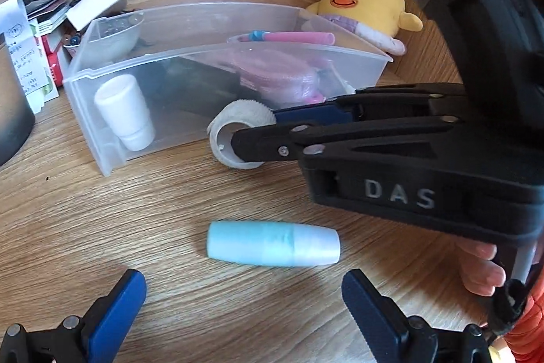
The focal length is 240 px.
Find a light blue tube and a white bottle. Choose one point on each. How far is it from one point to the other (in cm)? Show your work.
Light blue tube: pixel (272, 243), depth ≈ 11.9 cm
White bottle: pixel (125, 112), depth ≈ 11.8 cm
Difference across the image ≈ 11.0 cm
Depth difference = 11.9 − 11.8 = 0.1 cm
Distance = √(difference across the image² + depth difference²) = √(11.0² + 0.1²) = 11.0 cm
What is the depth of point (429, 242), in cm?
14.4
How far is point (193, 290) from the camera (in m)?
0.115
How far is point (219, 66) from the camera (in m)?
0.121
